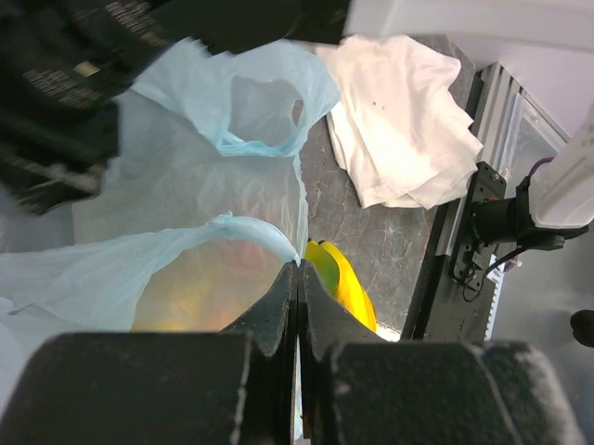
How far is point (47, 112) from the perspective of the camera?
18.5 cm

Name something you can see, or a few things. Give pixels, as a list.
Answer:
- yellow-orange glow [200,287]

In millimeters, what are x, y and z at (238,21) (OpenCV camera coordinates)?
(-23, -72, 128)

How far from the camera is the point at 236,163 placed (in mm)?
363

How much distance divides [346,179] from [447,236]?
18.9 centimetres

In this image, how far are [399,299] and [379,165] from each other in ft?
0.565

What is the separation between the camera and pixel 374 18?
0.137m

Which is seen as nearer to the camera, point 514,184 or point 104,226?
point 104,226

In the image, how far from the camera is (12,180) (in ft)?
0.718

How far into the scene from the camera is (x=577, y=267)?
68.2 centimetres

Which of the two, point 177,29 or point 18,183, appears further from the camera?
point 18,183

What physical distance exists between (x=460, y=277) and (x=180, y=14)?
487mm

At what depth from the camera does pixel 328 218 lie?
0.426 m

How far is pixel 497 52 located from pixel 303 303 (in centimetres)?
70.1

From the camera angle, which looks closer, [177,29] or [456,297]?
[177,29]

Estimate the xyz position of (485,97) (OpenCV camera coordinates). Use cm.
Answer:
(31.4, -21.6, 61.8)

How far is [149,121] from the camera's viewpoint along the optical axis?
0.337 metres

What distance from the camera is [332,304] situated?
97 mm
